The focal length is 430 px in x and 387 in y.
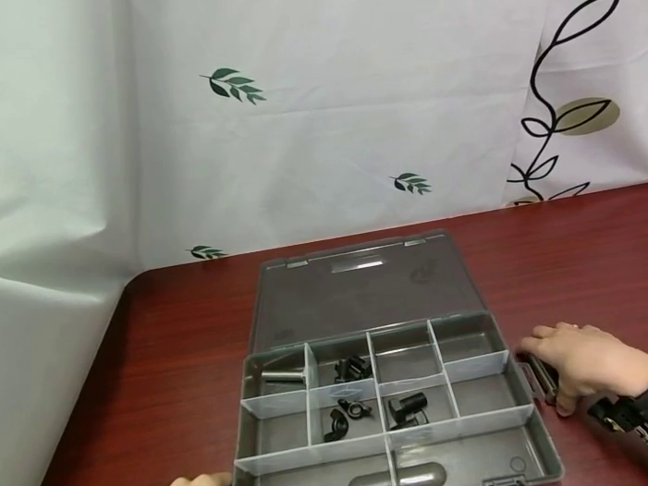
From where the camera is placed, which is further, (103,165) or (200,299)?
(200,299)

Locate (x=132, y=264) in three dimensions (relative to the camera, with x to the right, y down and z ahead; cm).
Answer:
(-30.0, 3.8, 72.2)

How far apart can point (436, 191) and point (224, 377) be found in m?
0.418

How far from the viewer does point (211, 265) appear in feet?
2.434

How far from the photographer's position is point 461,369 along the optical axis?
1.529 ft

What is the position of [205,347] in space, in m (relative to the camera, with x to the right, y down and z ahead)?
(-0.161, 0.161, 0.615)

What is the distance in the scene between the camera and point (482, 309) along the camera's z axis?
50.5cm

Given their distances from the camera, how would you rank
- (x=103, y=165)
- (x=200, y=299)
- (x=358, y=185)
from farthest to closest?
(x=200, y=299) > (x=358, y=185) > (x=103, y=165)

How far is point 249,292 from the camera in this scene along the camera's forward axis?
698 millimetres

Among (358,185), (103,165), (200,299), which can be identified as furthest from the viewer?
(200,299)

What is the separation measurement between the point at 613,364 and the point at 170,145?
55.5 cm

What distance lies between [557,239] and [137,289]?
2.208 ft

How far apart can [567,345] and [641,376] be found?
0.219 ft

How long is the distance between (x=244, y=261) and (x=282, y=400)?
31.0cm

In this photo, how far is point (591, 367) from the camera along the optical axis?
0.338 m

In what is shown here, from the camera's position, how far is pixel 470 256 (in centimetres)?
63.7

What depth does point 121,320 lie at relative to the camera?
67.9 cm

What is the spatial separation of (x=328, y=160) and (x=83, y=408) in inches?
18.19

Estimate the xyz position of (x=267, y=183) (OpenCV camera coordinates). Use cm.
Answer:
(-7.9, -9.3, 62.1)

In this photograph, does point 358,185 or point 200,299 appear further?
point 200,299

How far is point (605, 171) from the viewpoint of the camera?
619mm

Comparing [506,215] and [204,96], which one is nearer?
[204,96]

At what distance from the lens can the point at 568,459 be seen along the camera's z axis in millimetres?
390
